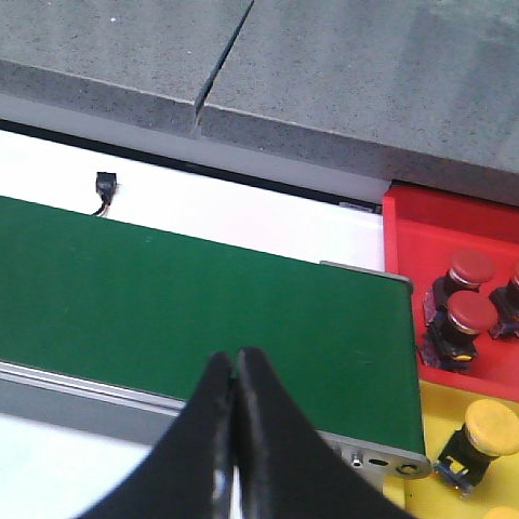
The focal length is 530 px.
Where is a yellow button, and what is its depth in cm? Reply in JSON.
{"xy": [494, 427], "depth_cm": 34.5}
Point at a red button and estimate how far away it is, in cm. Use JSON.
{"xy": [470, 308], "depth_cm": 41.6}
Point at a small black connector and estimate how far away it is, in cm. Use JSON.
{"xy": [105, 184], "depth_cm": 56.6}
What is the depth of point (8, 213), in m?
0.435
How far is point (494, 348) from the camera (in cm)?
48.9
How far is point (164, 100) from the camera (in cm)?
55.1
